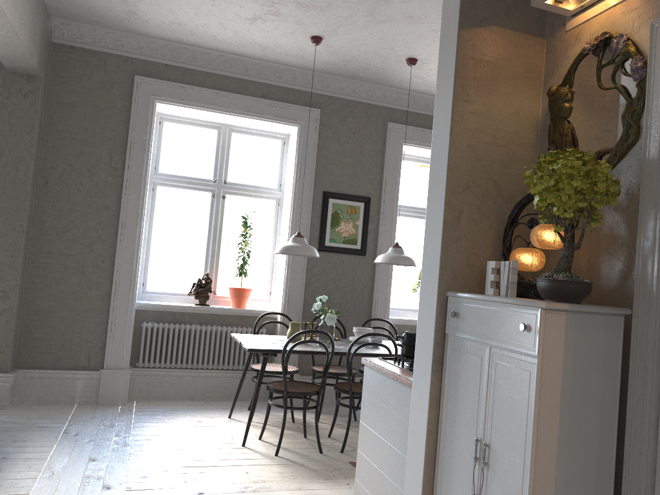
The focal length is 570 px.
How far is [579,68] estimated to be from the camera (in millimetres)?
2417

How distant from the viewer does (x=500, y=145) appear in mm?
2566

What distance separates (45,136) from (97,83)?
653mm

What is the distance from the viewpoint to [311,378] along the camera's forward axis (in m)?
5.68

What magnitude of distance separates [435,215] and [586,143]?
2.25 feet

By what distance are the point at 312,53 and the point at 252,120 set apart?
0.92 m

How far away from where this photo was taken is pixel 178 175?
572cm

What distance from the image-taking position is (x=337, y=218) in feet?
19.2

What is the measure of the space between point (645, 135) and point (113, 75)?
4660 mm

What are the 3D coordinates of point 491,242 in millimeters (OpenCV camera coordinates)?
(609, -24, 2541)

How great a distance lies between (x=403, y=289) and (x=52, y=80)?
6.85m

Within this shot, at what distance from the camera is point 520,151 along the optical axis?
102 inches

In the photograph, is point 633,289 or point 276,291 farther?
point 276,291

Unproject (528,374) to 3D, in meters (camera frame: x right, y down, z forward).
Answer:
(0.58, 0.42, 1.89)

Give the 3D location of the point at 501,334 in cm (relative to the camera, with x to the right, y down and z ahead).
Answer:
(53, 31, 205)

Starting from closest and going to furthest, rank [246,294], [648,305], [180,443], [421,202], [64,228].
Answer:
[648,305] → [180,443] → [64,228] → [246,294] → [421,202]

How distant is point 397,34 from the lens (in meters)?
4.63

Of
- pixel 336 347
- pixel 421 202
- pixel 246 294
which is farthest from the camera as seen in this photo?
pixel 421 202

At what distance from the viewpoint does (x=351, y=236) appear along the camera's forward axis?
19.3 feet

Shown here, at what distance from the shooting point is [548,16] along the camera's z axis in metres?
2.66

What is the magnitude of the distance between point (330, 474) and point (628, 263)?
253cm

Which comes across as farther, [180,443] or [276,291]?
[276,291]

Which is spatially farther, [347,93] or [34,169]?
[347,93]
